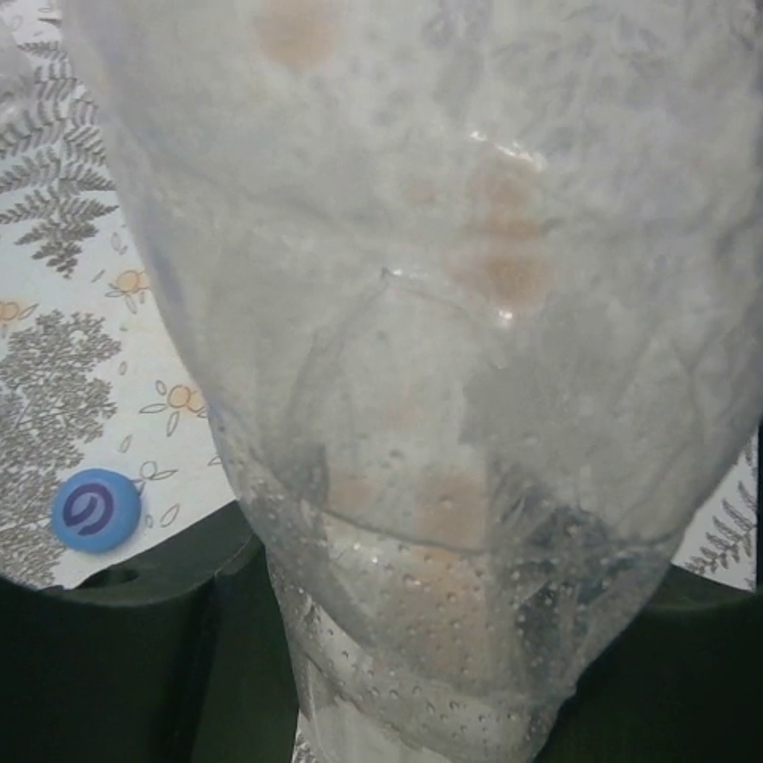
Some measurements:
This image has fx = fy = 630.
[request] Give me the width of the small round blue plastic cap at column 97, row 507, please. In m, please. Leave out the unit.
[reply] 0.032
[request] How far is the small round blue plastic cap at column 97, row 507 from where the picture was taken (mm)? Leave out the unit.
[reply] 232
